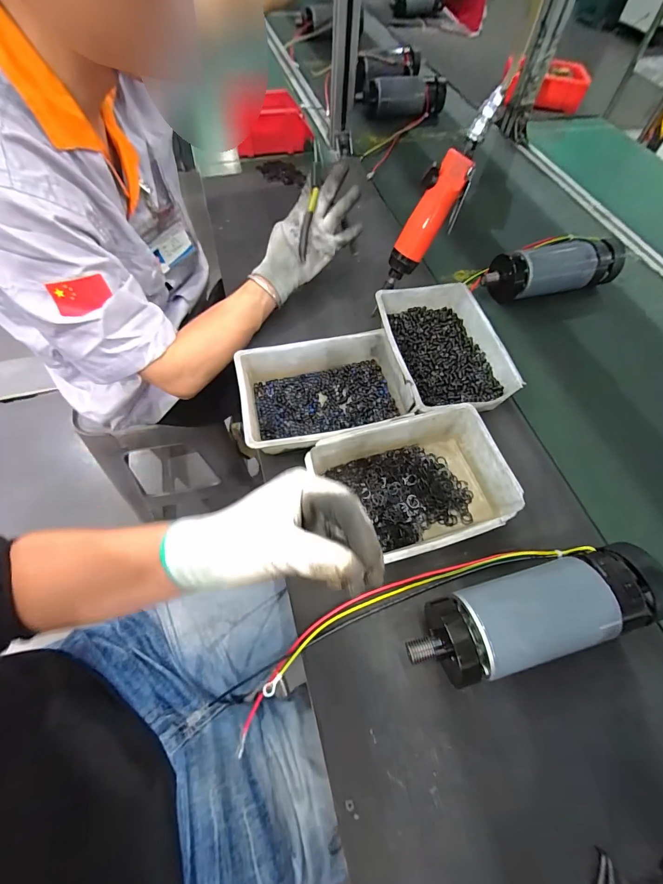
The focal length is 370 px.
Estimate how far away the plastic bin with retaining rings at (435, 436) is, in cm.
40.5
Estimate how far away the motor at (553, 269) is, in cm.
60.5
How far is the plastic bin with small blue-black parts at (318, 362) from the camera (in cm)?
46.5
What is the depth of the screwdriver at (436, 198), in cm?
47.9
